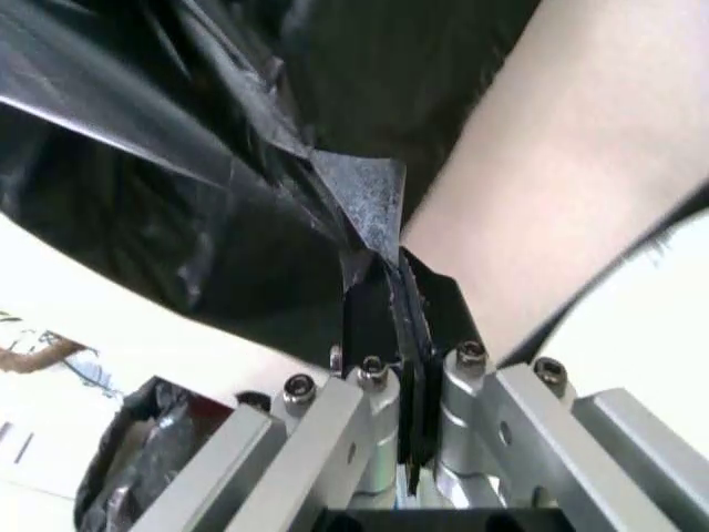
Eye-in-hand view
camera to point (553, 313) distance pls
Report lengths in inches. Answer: 19.3 in, roughly.
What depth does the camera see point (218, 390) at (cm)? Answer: About 67.7 cm from the camera.
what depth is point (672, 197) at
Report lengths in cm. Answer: Point (672, 197) sits about 38.3 cm away.
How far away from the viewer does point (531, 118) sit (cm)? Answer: 34.9 cm or so.
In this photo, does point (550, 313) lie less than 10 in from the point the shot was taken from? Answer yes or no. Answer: no
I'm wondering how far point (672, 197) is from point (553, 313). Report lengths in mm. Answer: approx 165 mm
